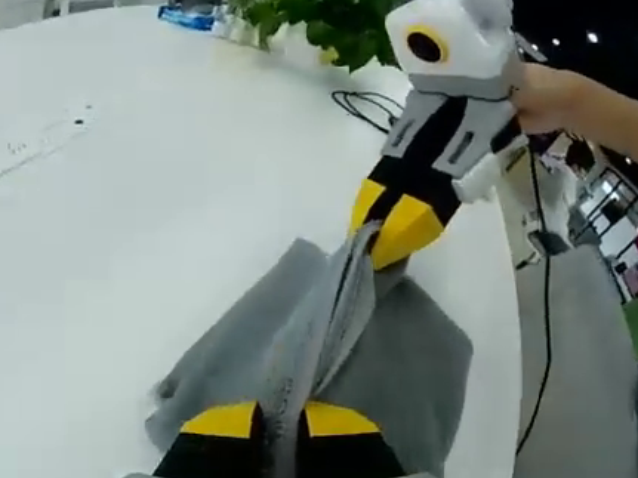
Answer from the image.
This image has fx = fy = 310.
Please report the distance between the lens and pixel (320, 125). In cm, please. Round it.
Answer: 47 cm
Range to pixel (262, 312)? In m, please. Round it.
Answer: 0.19 m
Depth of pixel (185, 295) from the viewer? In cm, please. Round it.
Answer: 19 cm
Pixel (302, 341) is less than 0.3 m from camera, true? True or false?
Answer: True
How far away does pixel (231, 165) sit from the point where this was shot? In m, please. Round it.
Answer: 0.30 m
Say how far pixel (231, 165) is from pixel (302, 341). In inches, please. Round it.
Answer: 9 in
